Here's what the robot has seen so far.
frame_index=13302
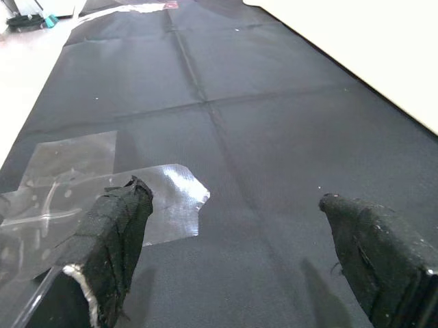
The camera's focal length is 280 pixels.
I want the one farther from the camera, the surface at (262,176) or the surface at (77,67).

surface at (77,67)

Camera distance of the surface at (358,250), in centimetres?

7.9

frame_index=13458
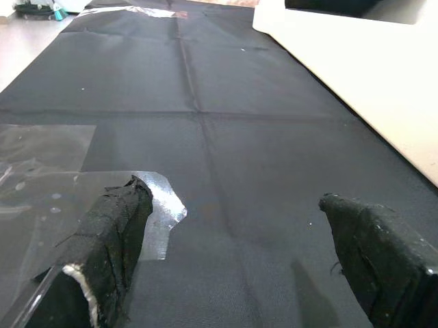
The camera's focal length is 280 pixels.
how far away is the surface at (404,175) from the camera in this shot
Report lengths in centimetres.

21.8

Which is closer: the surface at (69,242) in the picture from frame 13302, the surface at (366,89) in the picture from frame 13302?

surface at (69,242) in the picture from frame 13302

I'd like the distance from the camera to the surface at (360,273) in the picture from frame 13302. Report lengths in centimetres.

7.9

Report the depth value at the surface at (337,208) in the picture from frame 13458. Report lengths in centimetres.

9.3

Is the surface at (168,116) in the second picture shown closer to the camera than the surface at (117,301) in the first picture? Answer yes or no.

no

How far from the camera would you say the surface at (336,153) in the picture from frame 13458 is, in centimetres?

22.8

